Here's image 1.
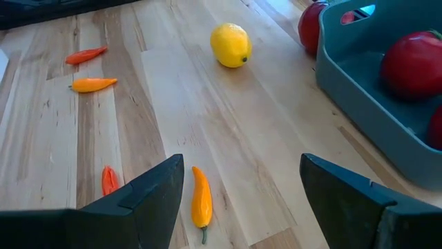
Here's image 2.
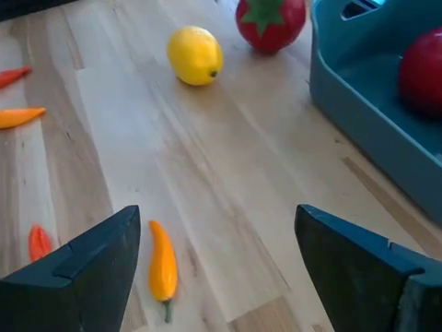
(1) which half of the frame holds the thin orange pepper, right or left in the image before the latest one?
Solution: Left.
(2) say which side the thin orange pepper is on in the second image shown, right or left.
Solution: Left.
